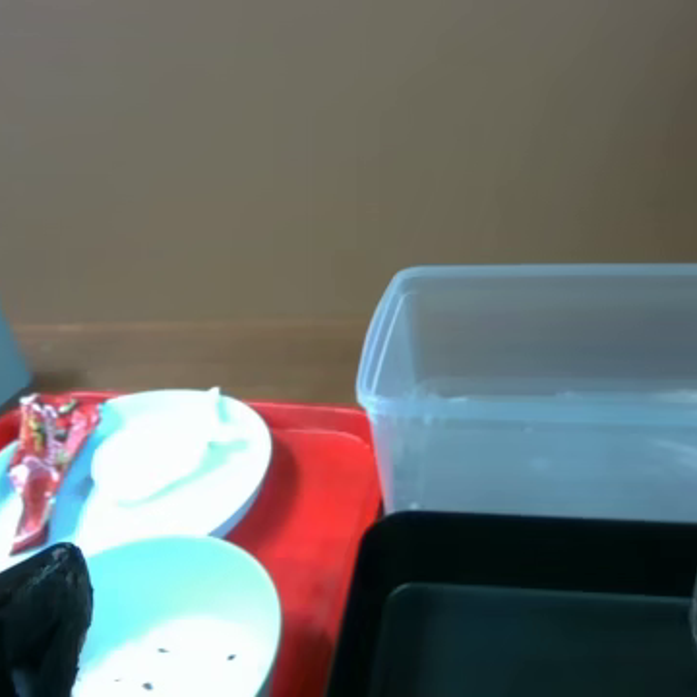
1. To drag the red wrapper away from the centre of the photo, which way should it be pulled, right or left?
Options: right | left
left
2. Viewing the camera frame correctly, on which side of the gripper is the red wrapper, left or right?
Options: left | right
left
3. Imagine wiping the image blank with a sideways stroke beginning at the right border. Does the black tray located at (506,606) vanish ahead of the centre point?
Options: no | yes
yes
